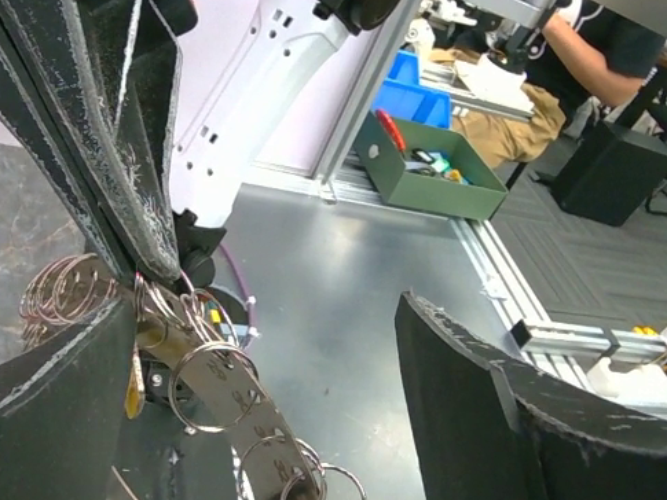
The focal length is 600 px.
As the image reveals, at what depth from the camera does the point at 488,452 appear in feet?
0.293

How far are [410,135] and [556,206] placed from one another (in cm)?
242.7

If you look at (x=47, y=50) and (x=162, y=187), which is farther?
(x=162, y=187)

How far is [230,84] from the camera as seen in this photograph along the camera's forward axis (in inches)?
17.81

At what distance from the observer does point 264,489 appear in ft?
0.465

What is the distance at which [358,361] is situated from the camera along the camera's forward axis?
0.649 m

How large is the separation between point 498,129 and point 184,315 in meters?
1.458

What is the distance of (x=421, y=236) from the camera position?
89.0 cm

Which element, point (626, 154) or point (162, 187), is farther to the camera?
point (626, 154)

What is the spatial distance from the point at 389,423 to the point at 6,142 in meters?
0.553

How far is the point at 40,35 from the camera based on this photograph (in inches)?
4.70

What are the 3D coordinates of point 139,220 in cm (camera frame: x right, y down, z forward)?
(-4.6, -0.7, 13.6)

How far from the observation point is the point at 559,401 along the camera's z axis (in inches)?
3.37

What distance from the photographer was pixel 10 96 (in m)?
0.122

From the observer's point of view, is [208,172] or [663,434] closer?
[663,434]

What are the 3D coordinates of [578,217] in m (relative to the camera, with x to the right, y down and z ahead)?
(1.268, -0.173, 3.247)

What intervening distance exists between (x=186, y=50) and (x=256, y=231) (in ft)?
0.785
